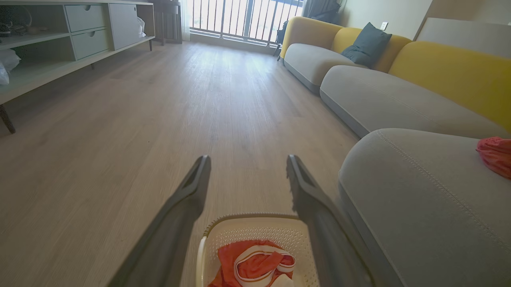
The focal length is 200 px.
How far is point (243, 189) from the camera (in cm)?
75.0
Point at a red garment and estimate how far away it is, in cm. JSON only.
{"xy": [263, 264], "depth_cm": 49.0}
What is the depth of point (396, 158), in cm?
52.3
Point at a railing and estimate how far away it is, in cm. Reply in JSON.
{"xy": [242, 20], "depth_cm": 321.7}
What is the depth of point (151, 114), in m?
1.10
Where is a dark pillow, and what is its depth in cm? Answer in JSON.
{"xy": [364, 52], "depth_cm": 170.6}
